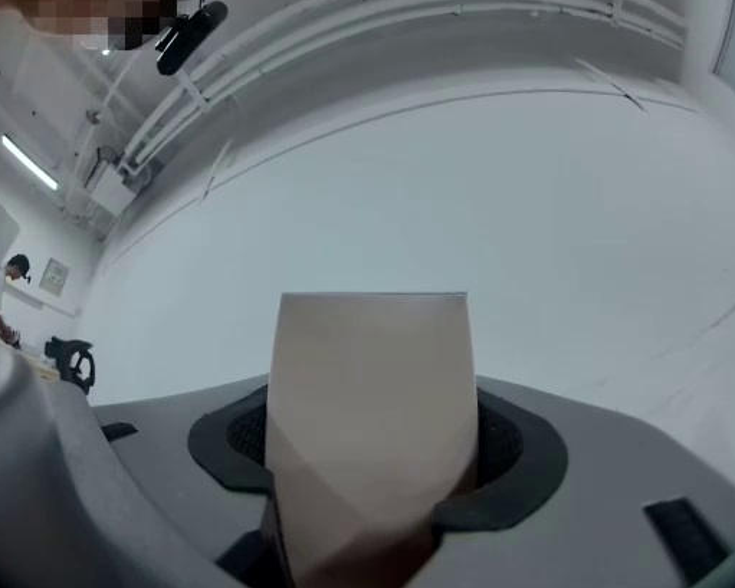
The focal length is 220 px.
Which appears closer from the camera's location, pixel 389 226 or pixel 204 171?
pixel 389 226

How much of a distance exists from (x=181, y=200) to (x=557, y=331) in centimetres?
197.7

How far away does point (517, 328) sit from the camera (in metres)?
0.38

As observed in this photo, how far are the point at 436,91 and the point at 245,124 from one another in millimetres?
1571

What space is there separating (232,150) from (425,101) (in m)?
1.35

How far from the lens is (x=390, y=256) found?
520 millimetres

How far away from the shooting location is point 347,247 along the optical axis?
56.9 centimetres

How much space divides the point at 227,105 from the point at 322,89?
1085 mm

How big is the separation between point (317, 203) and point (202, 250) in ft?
2.01

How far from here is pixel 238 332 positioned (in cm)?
60.1

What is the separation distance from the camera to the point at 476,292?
1.410 ft

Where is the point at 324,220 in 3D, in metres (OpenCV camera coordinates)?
(-0.133, -0.223, 0.630)

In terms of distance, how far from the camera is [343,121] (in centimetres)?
79.1

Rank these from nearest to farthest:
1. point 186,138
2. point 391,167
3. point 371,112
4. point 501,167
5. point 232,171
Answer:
point 501,167 → point 391,167 → point 371,112 → point 232,171 → point 186,138

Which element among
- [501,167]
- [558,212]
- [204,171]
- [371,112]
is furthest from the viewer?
[204,171]

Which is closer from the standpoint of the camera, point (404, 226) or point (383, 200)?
point (404, 226)

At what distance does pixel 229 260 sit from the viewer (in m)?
0.72

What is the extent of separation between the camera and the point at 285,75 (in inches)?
47.97

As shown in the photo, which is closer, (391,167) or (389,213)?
(389,213)

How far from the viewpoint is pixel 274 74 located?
3.955 feet

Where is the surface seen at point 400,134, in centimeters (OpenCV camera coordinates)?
(12.4, -58.0, 66.2)

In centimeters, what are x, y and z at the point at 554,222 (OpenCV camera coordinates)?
(45.3, -16.1, 40.9)

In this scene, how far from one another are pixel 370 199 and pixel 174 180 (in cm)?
233.9
